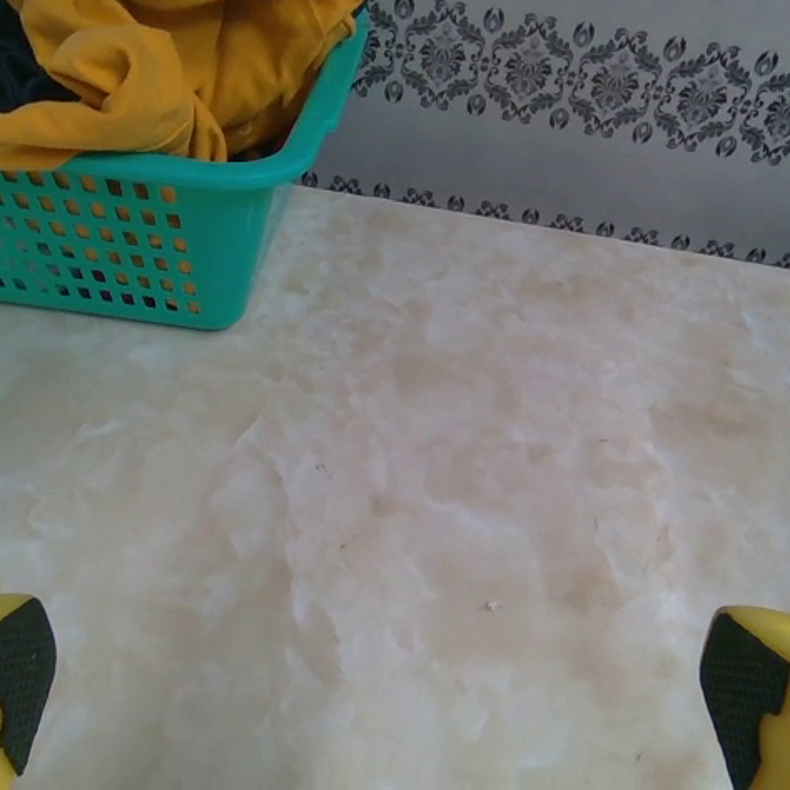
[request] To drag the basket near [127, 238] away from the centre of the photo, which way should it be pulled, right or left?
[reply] left
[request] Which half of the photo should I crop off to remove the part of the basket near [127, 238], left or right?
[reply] left
